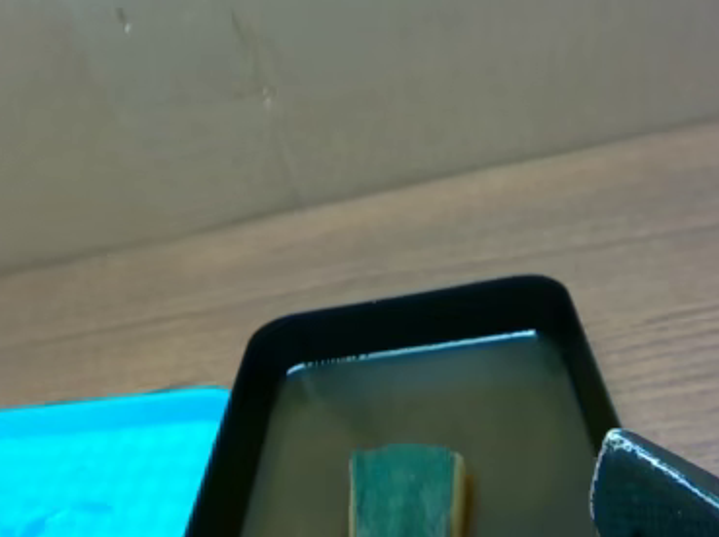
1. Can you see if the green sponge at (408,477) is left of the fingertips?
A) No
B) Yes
A
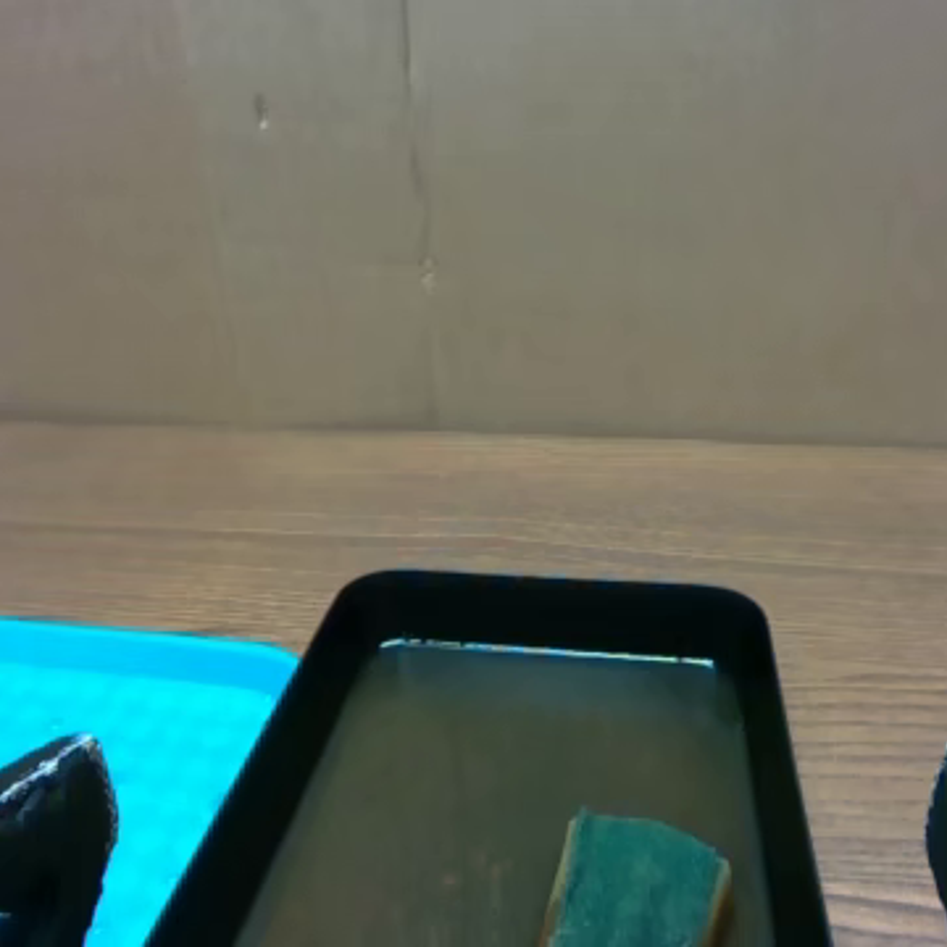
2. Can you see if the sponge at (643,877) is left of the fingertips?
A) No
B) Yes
A
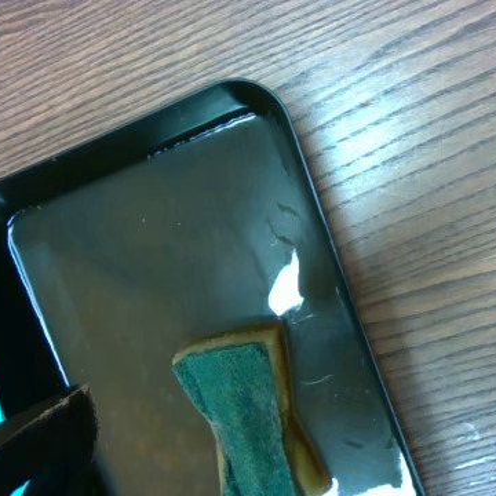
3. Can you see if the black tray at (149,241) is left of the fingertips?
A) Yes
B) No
A
